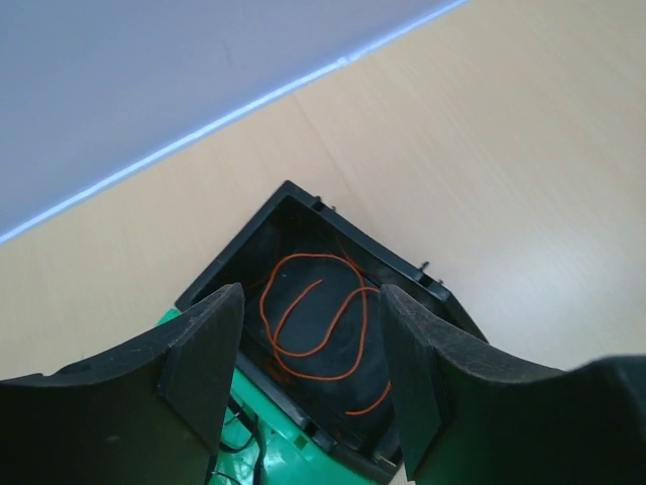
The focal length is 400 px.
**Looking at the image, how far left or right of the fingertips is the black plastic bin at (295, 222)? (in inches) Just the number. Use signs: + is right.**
-0.7

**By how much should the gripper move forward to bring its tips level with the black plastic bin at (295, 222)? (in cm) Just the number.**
13.6

